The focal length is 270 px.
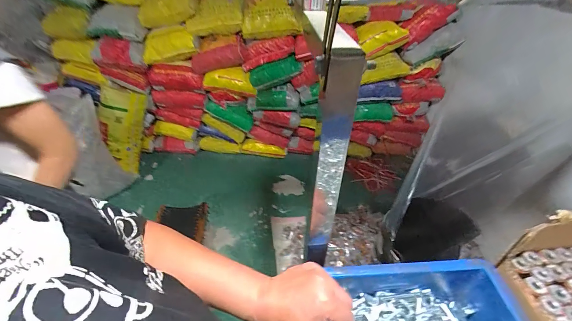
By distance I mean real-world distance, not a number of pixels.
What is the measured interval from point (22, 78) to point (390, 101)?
1.81 metres

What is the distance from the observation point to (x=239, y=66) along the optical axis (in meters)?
1.70

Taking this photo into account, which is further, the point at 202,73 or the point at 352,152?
the point at 352,152

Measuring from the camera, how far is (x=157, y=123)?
2027 millimetres

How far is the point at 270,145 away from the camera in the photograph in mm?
2148

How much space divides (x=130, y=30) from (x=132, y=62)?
0.612 ft

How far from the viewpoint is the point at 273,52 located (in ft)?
5.25

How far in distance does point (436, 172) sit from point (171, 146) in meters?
2.00

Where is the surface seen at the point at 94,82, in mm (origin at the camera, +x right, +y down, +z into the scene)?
(-1334, -542, 1869)

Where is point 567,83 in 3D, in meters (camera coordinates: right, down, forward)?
(1.261, -0.346, 1.204)

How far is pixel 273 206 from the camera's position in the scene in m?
1.85

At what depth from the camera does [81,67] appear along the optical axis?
1871 mm

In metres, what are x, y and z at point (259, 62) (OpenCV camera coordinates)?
(-0.169, -0.628, 1.710)

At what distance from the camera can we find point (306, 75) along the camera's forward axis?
1675mm

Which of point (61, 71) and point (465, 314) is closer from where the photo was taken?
point (465, 314)

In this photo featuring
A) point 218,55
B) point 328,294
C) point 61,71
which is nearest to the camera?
point 328,294

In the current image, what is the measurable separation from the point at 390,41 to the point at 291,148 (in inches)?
41.60

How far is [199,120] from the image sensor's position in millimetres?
1994

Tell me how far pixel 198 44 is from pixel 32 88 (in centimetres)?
116.9

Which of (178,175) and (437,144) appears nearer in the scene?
(437,144)

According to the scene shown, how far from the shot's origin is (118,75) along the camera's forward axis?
175.3 cm

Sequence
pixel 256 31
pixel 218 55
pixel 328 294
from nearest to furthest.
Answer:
pixel 328 294
pixel 256 31
pixel 218 55

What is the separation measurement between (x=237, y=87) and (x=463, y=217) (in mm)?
1496
